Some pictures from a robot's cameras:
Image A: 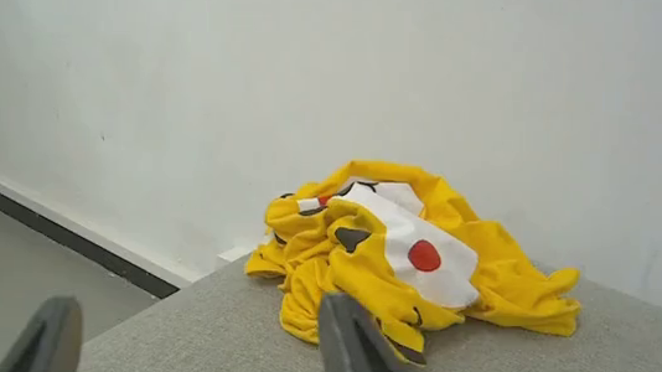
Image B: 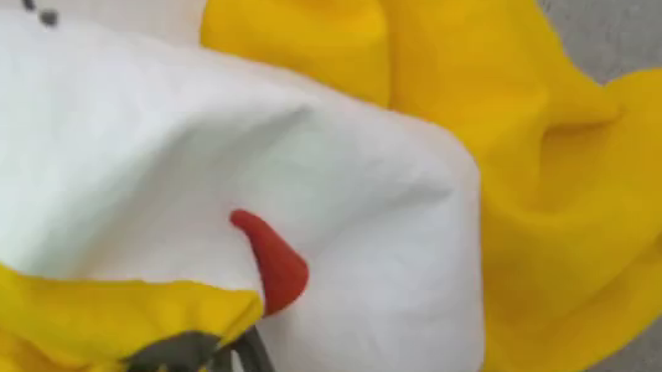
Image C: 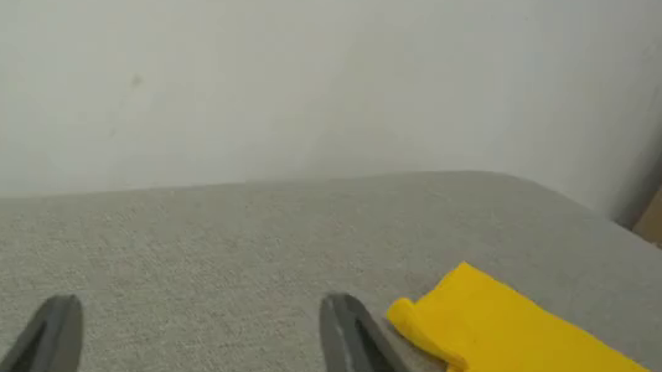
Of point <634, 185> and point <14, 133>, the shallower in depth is point <14, 133>.
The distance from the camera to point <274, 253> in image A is four hundred eighty-two millimetres.
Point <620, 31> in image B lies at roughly two hundred twenty-seven millimetres from the camera.
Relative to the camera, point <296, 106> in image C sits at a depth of six hundred forty-eight millimetres.
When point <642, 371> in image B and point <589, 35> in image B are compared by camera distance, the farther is point <589, 35> in image B.
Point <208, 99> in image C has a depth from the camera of five hundred eighty-three millimetres.
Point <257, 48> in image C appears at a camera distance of five hundred eighty-six millimetres.
